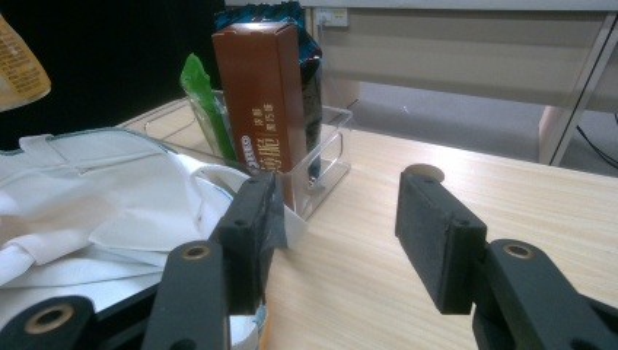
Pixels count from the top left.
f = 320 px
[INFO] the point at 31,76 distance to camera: 8.3 in
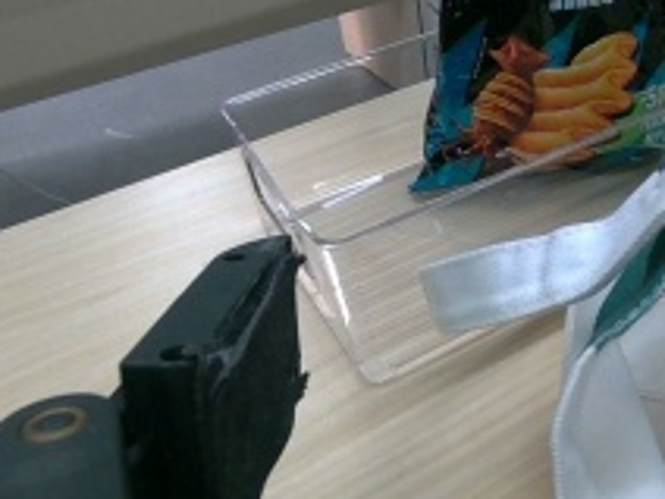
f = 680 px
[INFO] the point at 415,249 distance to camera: 14.5 in
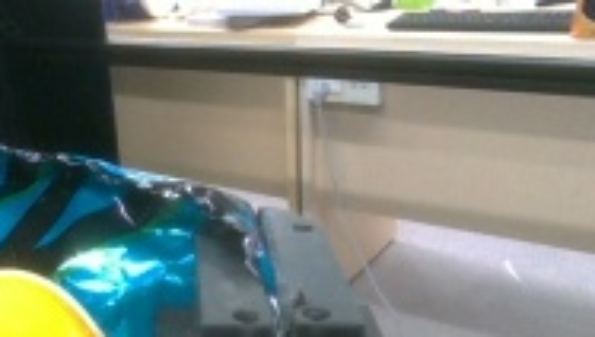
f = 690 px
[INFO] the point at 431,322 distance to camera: 71.7 in
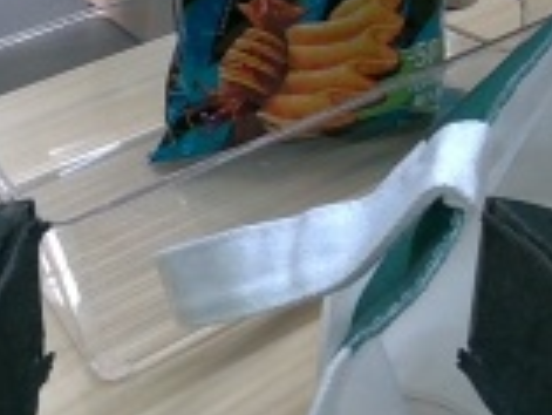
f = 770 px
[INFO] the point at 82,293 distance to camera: 12.9 in
